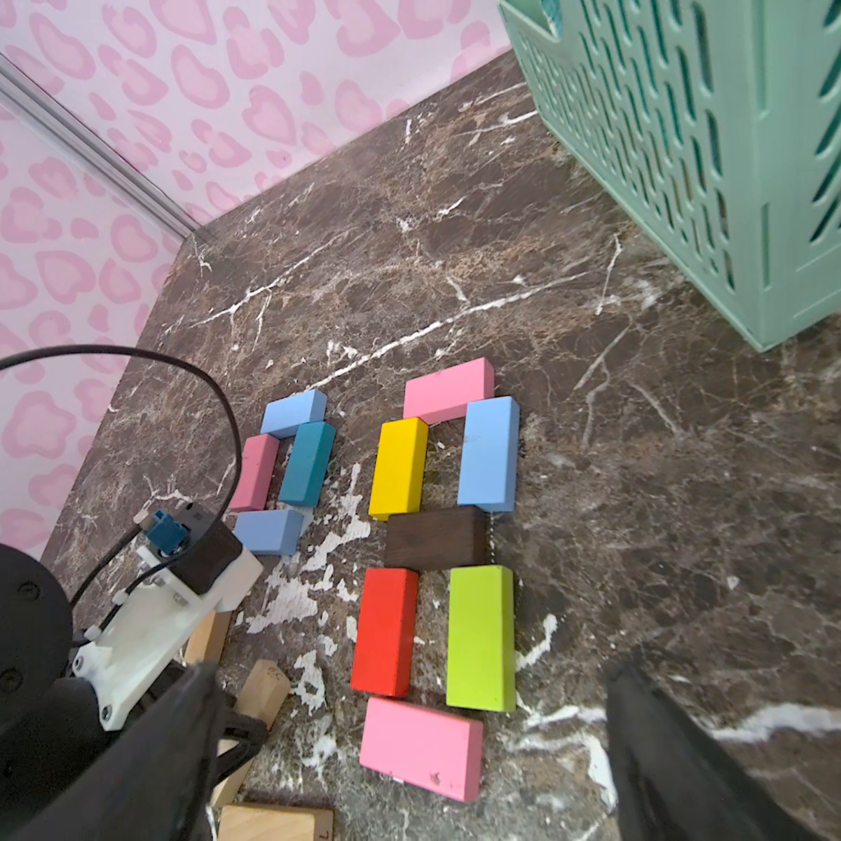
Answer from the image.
Input: Need to know how long the blue block @ x=487, y=488 is before moving on.
Output: About 6.2 centimeters
Input: I'd like to know the width of the green brick @ x=482, y=658.
Output: About 3.2 centimeters
Input: Please report the distance between the lens and the green brick @ x=482, y=658.
Output: About 22.5 centimeters
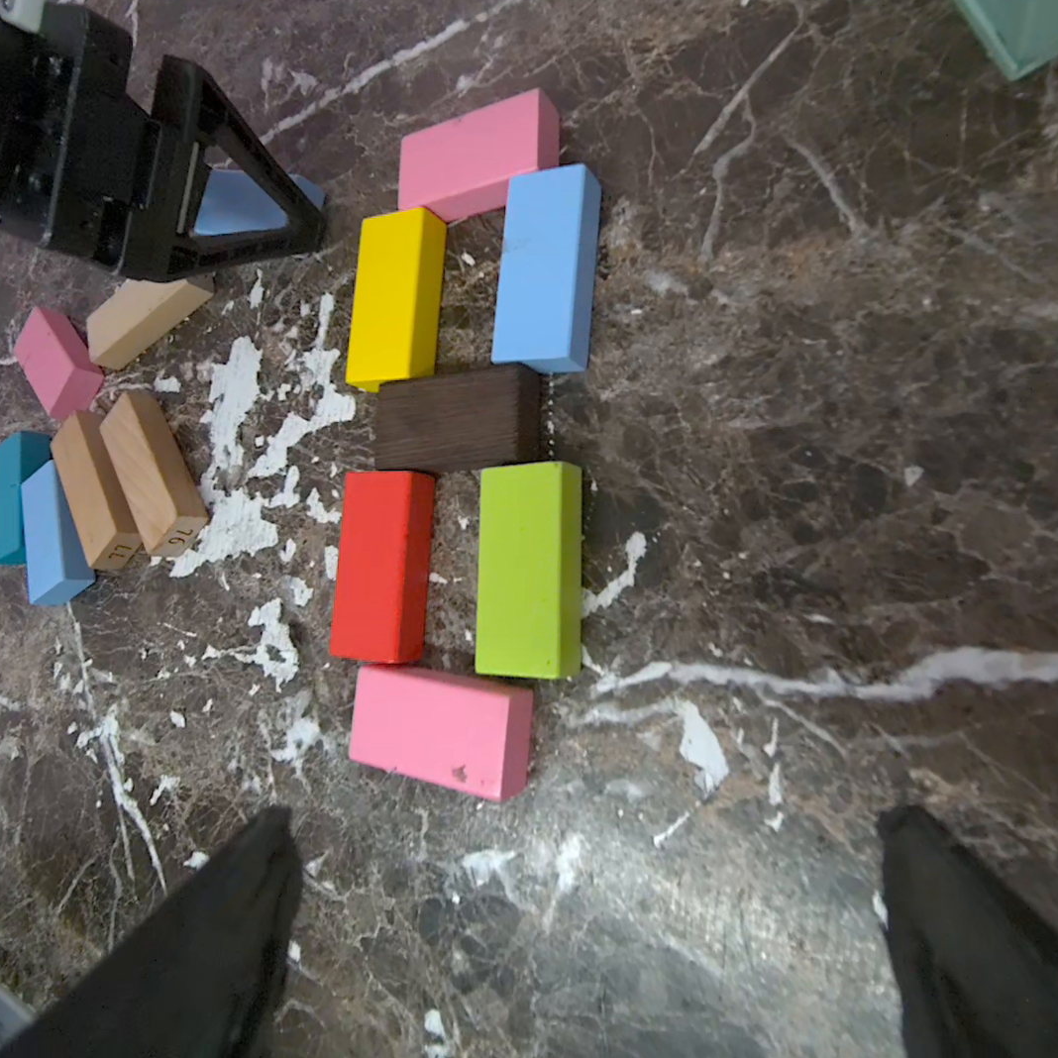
Input: Need to know how long the pink brick @ x=464, y=158 is before moving on.
Output: About 6.4 centimeters
Input: I'd like to know the width of the yellow brick @ x=404, y=240.
Output: About 3.3 centimeters
Input: Please report the distance between the lens and the pink brick @ x=464, y=158.
Output: About 23.8 centimeters
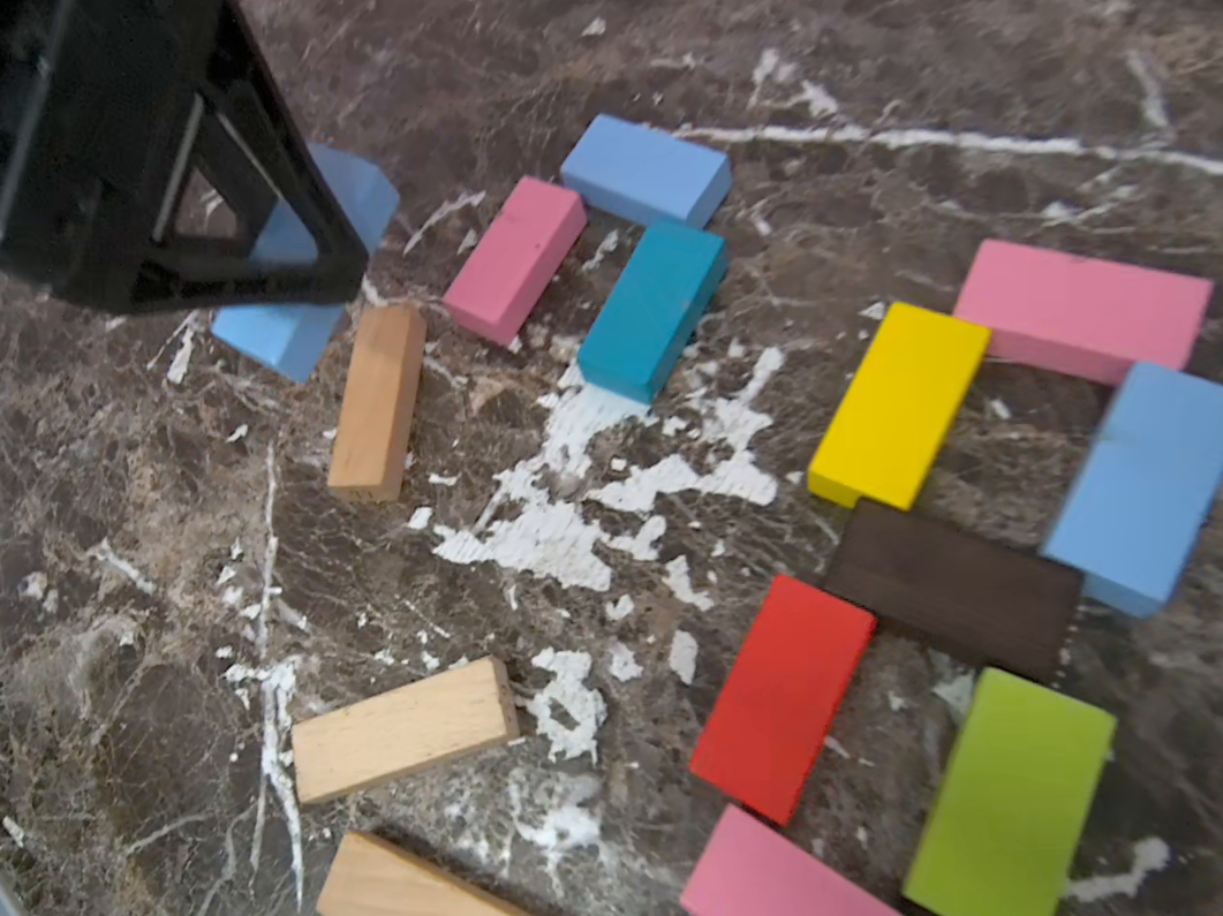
Input: Need to know how long the blue brick @ x=1137, y=508 is before moving on.
Output: About 6.3 centimeters
Input: Please report the distance between the lens and the base pink block @ x=498, y=287.
Output: About 29.9 centimeters
